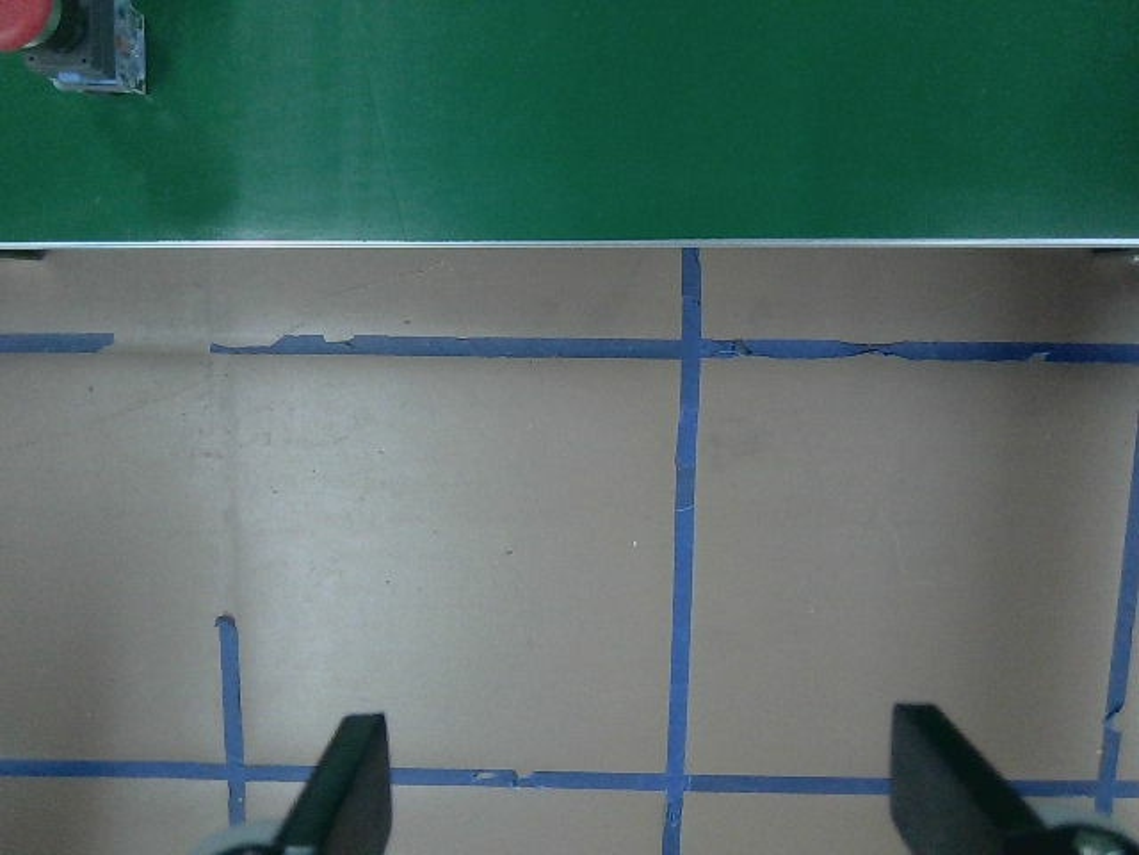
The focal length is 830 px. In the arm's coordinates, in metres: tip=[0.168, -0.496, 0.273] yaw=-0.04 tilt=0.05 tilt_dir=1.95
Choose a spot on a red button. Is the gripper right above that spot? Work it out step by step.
Red button: at (18, 36)
Where the gripper would land: (608, 501)
Gap right in the picture ≈ -0.204 m
Gap up in the picture ≈ 0.188 m
Picture right, in the arm's axes = (cos(yaw), sin(yaw)) = (cos(-0.04), sin(-0.04)) = (0.999, -0.040)
Picture up, in the arm's axes = (-sin(yaw), cos(yaw)) = (0.040, 0.999)
Move = gap right · picture right + gap up · picture up = -0.204 · (0.999, -0.040) + 0.188 · (0.040, 0.999) = (-0.196, 0.196) m
Goal = tip + move = (0.168, -0.496) + (-0.196, 0.196) = (-0.028, -0.300) m
Length of the move = √((-0.196)² + 0.196²) = 0.277 m
Lined up (within 0.02 m)? 0.277 ≥ 0.02, so no
